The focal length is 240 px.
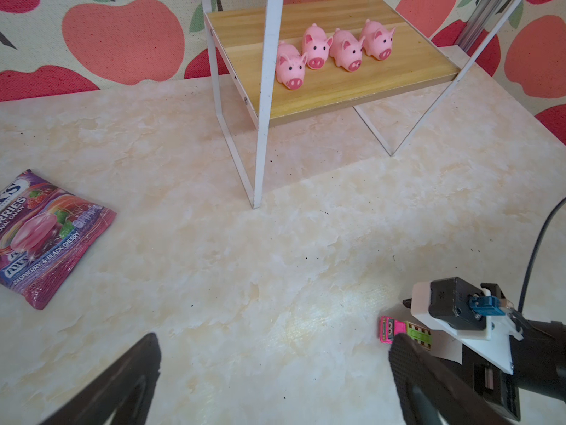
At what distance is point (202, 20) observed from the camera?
42.8cm

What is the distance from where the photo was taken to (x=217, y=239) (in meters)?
0.34

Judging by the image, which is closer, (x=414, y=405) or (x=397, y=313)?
(x=414, y=405)

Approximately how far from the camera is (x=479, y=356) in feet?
0.75

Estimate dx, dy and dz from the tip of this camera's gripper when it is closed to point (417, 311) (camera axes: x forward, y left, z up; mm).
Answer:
(122, -123, -33)

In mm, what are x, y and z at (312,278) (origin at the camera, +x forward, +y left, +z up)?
(337, -41, -86)

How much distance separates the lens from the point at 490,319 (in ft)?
0.70

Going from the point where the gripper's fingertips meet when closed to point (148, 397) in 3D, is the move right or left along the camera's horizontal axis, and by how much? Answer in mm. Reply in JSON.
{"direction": "left", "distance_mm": 45}

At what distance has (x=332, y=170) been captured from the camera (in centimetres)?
42.7

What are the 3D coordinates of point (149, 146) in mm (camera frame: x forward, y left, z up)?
(401, 231, 107)

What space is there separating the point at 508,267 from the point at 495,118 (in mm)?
352

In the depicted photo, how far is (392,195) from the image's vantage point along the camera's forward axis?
41.9 cm

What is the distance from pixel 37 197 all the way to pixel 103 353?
211mm

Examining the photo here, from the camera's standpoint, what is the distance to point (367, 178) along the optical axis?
428mm

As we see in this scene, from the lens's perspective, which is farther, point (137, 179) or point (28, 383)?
point (137, 179)

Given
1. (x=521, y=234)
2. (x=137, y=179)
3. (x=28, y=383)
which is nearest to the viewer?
(x=28, y=383)

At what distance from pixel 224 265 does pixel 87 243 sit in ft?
0.59

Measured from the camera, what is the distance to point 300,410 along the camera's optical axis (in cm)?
26.9

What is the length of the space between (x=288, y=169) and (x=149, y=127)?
0.26 meters

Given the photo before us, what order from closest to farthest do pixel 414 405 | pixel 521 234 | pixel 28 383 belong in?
1. pixel 414 405
2. pixel 28 383
3. pixel 521 234

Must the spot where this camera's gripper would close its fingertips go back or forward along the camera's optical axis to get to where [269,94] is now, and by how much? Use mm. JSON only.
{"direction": "forward", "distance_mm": 112}

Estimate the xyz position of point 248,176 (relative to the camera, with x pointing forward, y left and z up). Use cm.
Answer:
(39.9, 6.0, 5.8)

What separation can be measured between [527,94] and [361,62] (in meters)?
0.65

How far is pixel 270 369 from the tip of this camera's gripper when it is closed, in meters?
0.22

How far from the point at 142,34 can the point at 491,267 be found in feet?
2.25

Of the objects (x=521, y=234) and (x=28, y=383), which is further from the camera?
(x=521, y=234)

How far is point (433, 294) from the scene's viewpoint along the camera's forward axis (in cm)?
21.1
